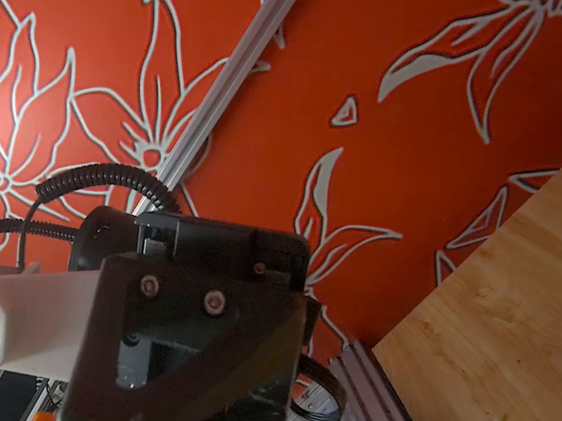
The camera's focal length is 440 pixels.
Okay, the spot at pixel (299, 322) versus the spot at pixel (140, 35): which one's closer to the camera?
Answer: I'd say the spot at pixel (299, 322).
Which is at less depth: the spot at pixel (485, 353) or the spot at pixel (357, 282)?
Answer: The spot at pixel (485, 353) is closer to the camera.
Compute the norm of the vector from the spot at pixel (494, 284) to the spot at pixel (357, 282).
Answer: roughly 7.3 in
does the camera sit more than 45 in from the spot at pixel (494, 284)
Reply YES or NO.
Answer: NO
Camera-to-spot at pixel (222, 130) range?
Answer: Approximately 26.0 in.
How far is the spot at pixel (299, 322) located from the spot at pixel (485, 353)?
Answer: Roughly 21.2 in in a straight line.
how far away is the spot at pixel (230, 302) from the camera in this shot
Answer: Somewhere near 5.5 in.
